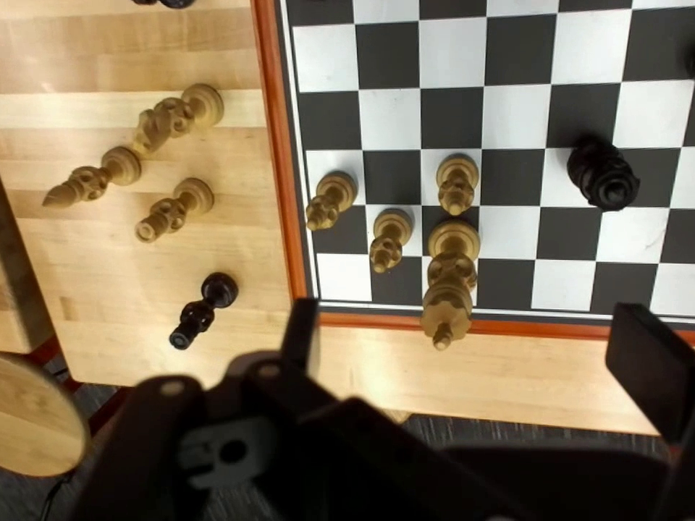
Depth reading at pixel (474, 105) (mm)? Digits only. Answer: 332
Is pixel (216, 35) out past 840 millimeters from the camera? Answer yes or no. Answer: no
From the camera's point of view, is pixel (362, 124) or pixel (21, 439) farther away? Answer: pixel (21, 439)
How far is pixel (639, 364) from pixel (21, 439) (mm)? Digits only. Answer: 1292
Checking: how far is pixel (216, 35) from pixel (218, 179) (mm)? Digits only. Answer: 105
which one closer to camera, pixel (285, 263) or pixel (639, 364)? Answer: pixel (639, 364)
What's the distance between pixel (285, 263) and pixel (474, 105) (mm)? Digits only. Answer: 186
i need the depth for pixel (218, 179)
Measure in mm. Digits only. Answer: 418
